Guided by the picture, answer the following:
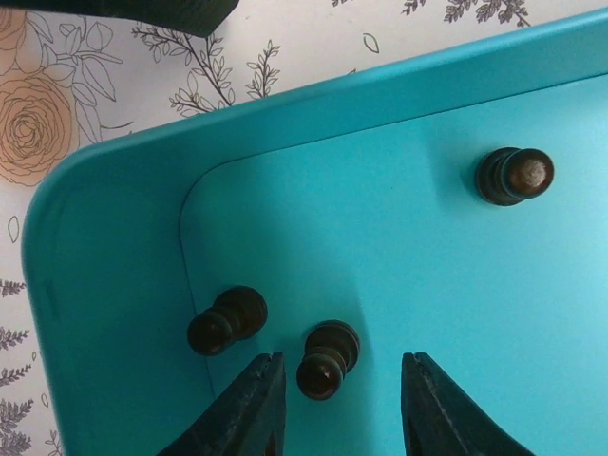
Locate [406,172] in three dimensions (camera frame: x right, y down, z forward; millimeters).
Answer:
(29, -16, 116)

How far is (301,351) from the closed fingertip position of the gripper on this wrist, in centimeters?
3.5

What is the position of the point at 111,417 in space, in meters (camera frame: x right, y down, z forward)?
(-0.041, 0.041, 0.092)

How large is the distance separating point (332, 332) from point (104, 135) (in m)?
0.099

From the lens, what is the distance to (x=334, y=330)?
0.390 feet

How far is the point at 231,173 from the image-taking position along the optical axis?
0.129m

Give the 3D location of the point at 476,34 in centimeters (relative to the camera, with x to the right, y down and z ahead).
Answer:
(4.8, -5.4, 11.1)

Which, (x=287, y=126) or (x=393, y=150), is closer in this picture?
(x=287, y=126)

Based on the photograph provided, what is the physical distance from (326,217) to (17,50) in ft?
0.400

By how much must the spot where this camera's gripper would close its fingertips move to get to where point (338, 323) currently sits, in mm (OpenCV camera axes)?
(2, -6, 27)

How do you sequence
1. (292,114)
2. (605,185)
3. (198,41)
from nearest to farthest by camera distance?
1. (292,114)
2. (605,185)
3. (198,41)

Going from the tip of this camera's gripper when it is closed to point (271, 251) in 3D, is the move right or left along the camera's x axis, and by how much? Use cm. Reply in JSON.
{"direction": "left", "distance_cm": 1.9}

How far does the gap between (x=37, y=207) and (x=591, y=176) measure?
0.128 meters

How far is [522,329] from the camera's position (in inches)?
4.39

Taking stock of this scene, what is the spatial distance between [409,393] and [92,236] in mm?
76

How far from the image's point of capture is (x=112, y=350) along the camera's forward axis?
0.314ft

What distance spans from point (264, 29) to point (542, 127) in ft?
0.281

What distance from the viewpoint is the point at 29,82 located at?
14.7cm

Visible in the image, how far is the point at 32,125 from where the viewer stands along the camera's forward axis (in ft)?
0.485

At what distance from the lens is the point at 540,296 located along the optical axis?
0.360 ft

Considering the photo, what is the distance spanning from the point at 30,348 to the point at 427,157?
15.3 cm

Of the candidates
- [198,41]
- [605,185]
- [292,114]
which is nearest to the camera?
[292,114]

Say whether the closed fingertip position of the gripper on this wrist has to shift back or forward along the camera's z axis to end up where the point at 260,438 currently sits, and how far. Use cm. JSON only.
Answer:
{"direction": "back", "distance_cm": 2.1}

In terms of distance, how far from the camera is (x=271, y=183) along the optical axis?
0.126 metres

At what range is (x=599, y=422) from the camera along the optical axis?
10.8cm

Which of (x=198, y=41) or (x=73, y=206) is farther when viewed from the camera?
(x=198, y=41)

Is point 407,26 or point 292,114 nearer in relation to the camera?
point 292,114
